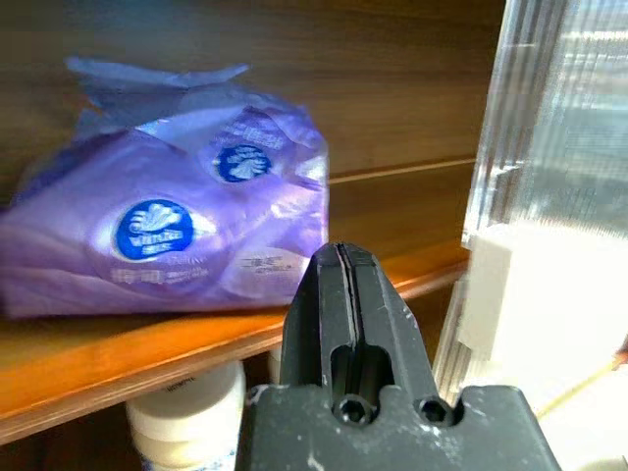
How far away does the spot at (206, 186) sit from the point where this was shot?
Depth: 6.3 in.

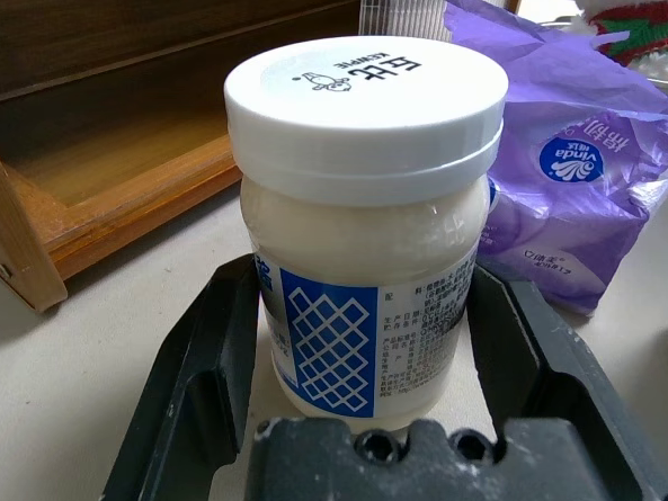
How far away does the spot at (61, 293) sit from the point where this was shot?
Depth: 6.2 in.

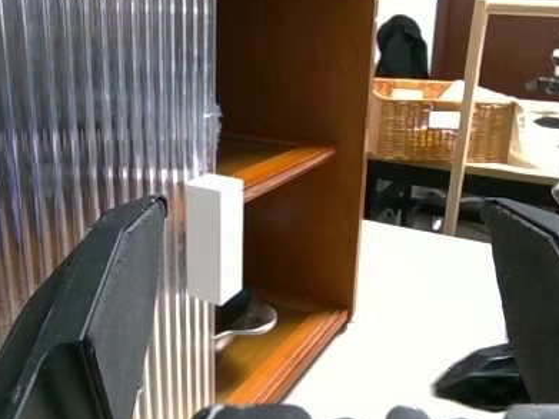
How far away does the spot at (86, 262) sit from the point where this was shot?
Depth: 3.3 in.

